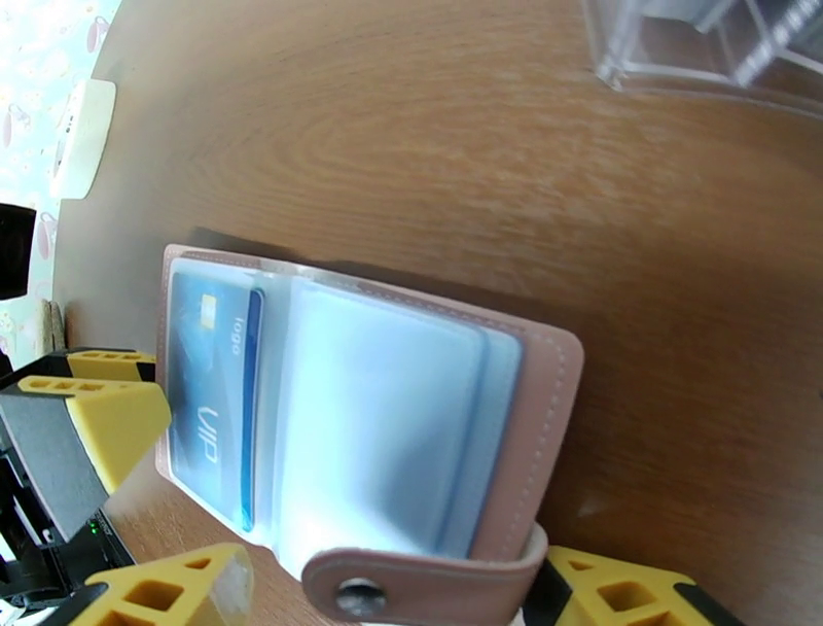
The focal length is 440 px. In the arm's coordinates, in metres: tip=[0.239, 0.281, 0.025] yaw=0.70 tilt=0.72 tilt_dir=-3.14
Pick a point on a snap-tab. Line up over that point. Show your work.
Snap-tab: at (355, 589)
Spot straight below the gripper: (414, 556)
Offset right in the picture: about 0.003 m
Offset up in the picture: about 0.005 m (measured in the arm's xy plane; from this camera angle, the point appears below the landing spot)
Picture right, in the arm's axes = (cos(yaw), sin(yaw)) = (cos(0.70), sin(0.70)) = (0.765, 0.644)
Picture up, in the arm's axes = (-sin(yaw), cos(yaw)) = (-0.644, 0.765)
Move = offset right * picture right + offset up * picture up = 0.003 * (0.765, 0.644) + 0.005 * (-0.644, 0.765) = (-0.001, 0.006) m
Target = tip + move = (0.239, 0.281) + (-0.001, 0.006) = (0.238, 0.287) m
Length of the move = sqrt((-0.001)^2 + 0.006^2) = 0.006 m
Lined up before the move (within 0.02 m)? 0.006 < 0.02, so yes
